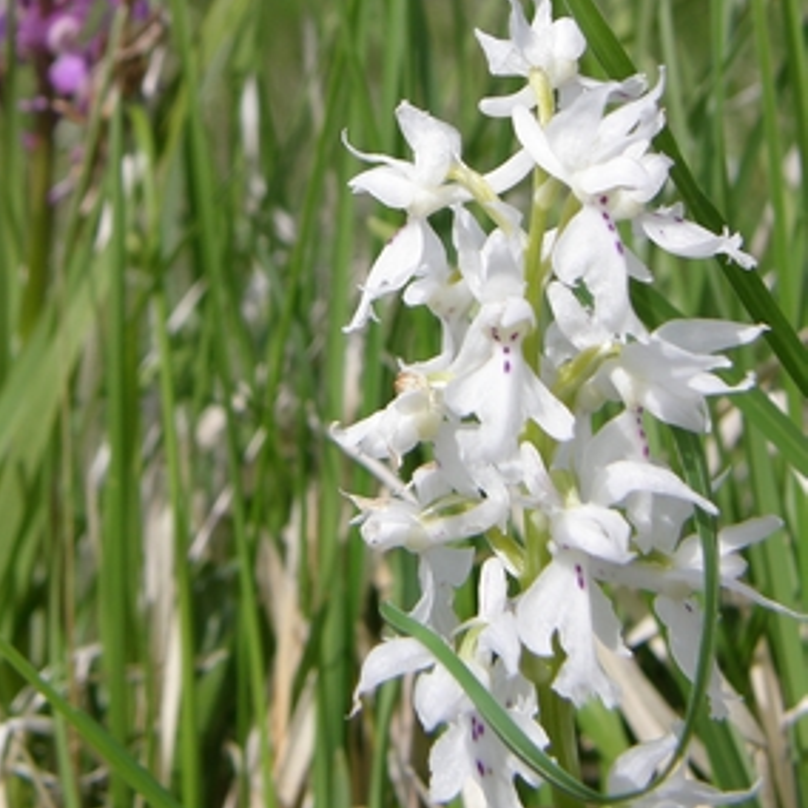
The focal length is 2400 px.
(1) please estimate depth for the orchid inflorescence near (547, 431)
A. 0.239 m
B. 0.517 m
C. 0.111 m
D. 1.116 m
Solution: A
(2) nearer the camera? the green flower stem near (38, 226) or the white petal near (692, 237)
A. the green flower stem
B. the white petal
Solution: B
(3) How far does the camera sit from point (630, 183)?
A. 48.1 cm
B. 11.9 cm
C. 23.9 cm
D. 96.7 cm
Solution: C
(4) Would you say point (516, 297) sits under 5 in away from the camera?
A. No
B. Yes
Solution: A
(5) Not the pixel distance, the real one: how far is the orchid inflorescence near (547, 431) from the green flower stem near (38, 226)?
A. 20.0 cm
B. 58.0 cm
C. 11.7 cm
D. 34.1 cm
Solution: A
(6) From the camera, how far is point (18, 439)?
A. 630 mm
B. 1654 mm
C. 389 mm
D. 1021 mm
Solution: C
